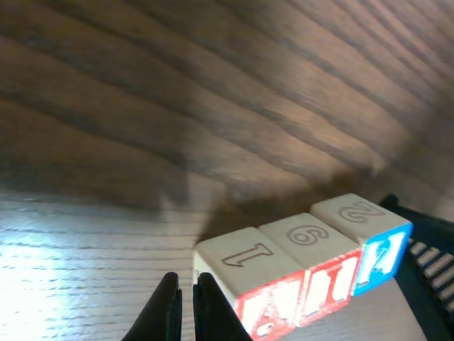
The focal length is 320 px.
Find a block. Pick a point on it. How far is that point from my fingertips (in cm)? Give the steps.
Where the fingertips would meet: at (181, 291), depth ≈ 9.5 cm
Block: at (364, 222), depth ≈ 13.4 cm
Forward = object depth − fingertip depth = 13.4 − 9.5 = 3.9 cm
Right of the fingertips ≈ 7.7 cm
Down from the fingertips ≈ -1.5 cm
Total distance = √(forward² + right² + down²) = √(3.9² + 7.7² + (-1.5)²) = 8.8 cm
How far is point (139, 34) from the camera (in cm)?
8.6
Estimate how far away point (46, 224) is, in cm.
9.4
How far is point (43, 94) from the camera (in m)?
0.081
